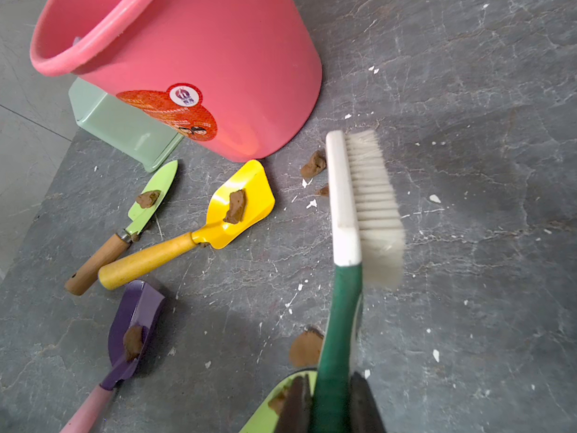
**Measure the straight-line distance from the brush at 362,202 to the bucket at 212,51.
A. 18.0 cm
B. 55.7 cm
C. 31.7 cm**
A.

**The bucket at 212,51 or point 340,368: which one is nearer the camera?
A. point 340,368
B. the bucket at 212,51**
A.

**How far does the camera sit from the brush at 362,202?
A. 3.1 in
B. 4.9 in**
B.

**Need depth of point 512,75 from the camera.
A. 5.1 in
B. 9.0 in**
B.

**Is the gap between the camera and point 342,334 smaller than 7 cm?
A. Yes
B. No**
B.

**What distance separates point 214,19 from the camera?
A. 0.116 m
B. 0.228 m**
B.

